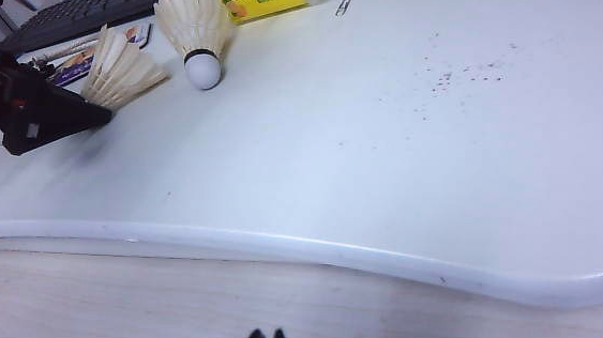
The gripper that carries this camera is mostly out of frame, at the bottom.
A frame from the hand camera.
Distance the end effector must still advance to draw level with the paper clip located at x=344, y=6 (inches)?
Around 13.1 inches forward.

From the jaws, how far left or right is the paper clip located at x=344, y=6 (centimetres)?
Estimate: 2.4 centimetres to the right.

